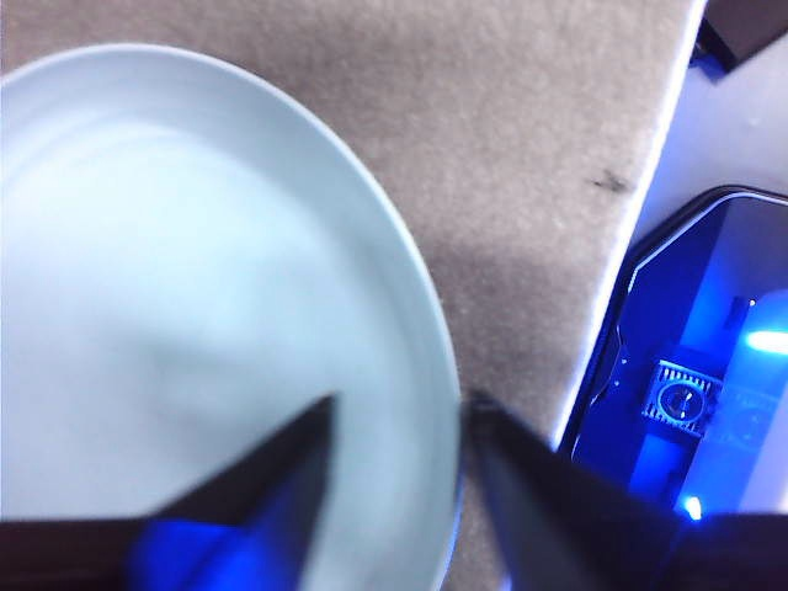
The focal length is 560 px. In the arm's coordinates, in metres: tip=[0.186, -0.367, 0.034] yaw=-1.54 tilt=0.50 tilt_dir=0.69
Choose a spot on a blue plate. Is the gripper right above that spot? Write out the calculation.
Blue plate: pixel (186, 320)
Where the gripper would land: (421, 399)
Gap right in the picture ~ -0.070 m
Gap up in the picture ~ 0.021 m
Picture right, in the arm's axes = (cos(yaw), sin(yaw)) = (cos(-1.54), sin(-1.54)) = (0.031, -1.000)
Picture up, in the arm's axes = (-sin(yaw), cos(yaw)) = (1.000, 0.031)
Move = gap right * picture right + gap up * picture up = -0.070 * (0.031, -1.000) + 0.021 * (1.000, 0.031) = (0.019, 0.071) m
New position = tip + move = (0.186, -0.367) + (0.019, 0.071) = (0.205, -0.296) m
Distance to move = sqrt(0.019**2 + 0.071**2) = 0.073 m
Lined up (within 0.02 m)? 0.073 >= 0.02, so no
